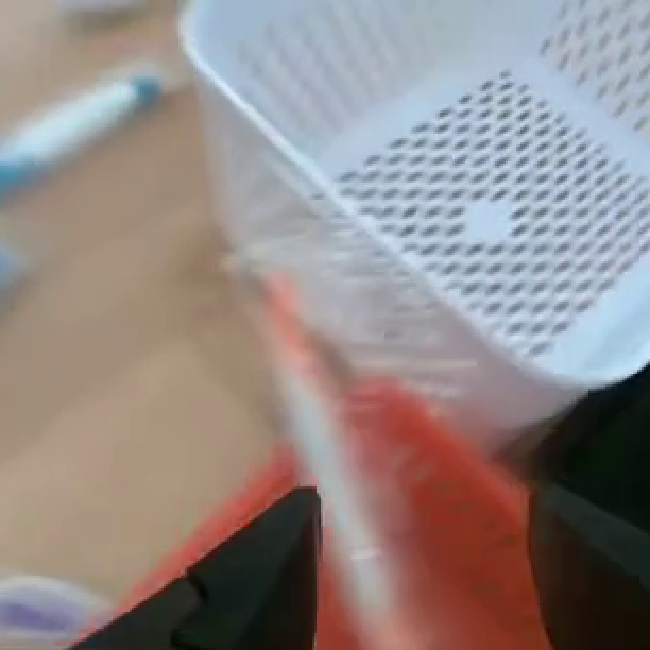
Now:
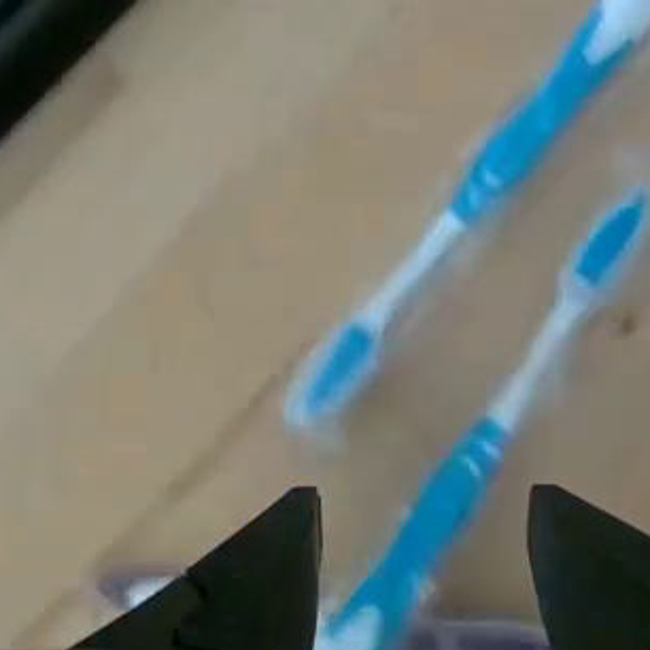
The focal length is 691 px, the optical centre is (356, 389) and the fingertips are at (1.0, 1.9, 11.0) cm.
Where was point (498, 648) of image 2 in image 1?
out of view
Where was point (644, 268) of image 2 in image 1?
[0, 306]
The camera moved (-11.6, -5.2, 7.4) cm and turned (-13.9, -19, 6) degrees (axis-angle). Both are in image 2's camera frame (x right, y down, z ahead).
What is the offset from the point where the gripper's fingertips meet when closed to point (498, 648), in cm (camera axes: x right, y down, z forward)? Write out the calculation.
Match in image 1: out of view, so can't triangulate
Depth ≈ 15.0 cm
Right of the camera = (x - centre x) * depth / focal length = (498 - 356) * 15.0 / 691 = 3.1 cm
Down from the camera = (y - centre y) * depth / focal length = (648 - 389) * 15.0 / 691 = 5.6 cm
From the fingertips = (right, down, depth) - fingertips = (3.1, 5.6, 15.0) - (1.0, 1.9, 11.0) = (2.1, 3.7, 4.0) cm
If I closed now, would that point be between the fingertips? no
